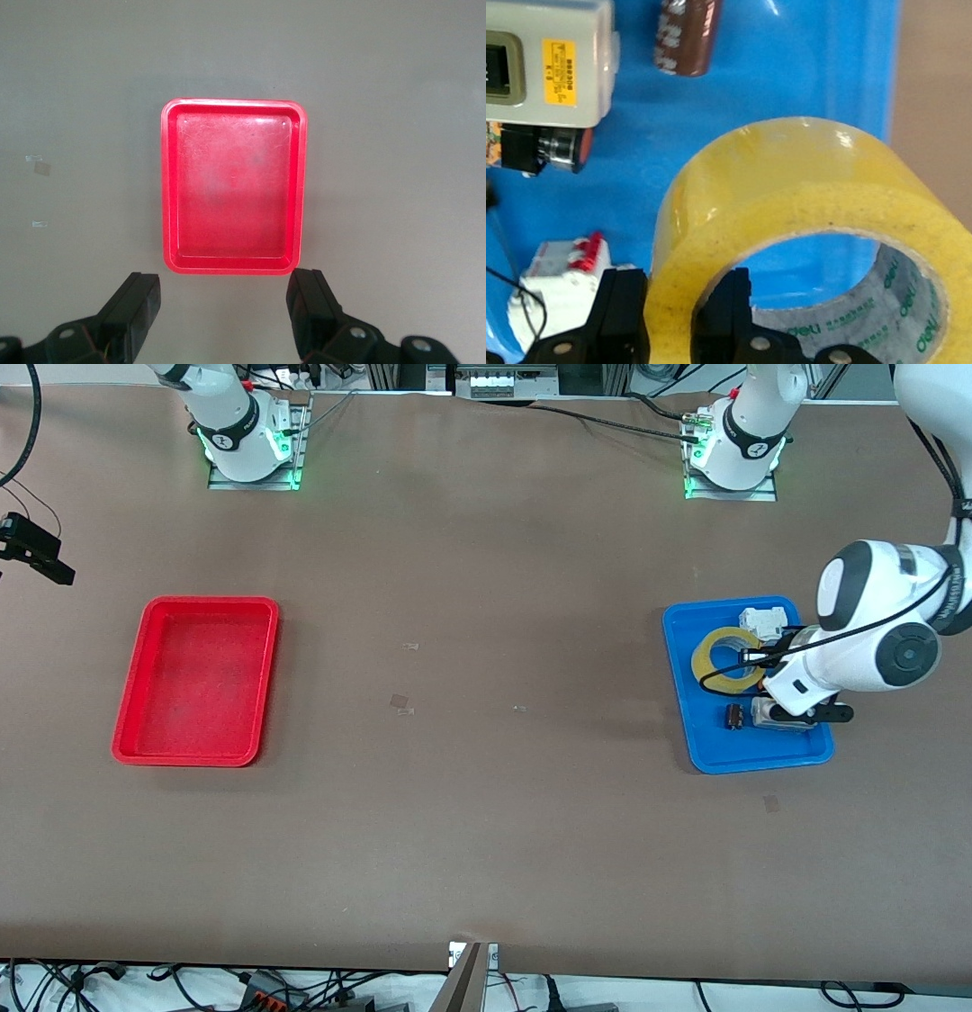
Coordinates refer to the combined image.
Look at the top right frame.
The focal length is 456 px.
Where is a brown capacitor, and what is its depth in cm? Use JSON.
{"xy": [685, 28], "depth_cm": 21.6}
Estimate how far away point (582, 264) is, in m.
0.28
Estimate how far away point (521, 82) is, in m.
0.20
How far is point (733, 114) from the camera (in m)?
0.27
